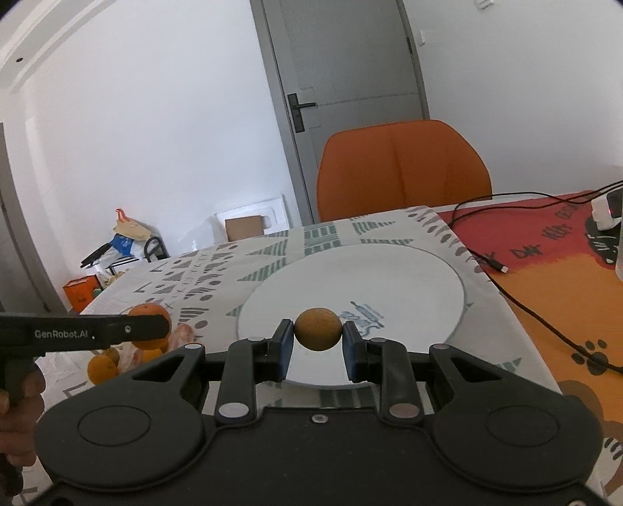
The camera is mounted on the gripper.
I need to know which of the spot at [227, 315] and the spot at [454, 99] is farther from the camera. Answer: the spot at [454, 99]
distance camera the spot at [478, 64]
Round it. Answer: 83 centimeters
Is the spot at [465, 182] nearer to the camera than the spot at [458, 78], or the other way round? Answer: the spot at [465, 182]
Quick one: depth of the spot at [319, 53]? Round it. Answer: 136 centimeters
depth from camera for the spot at [543, 297]
Round it. Answer: 24 centimeters
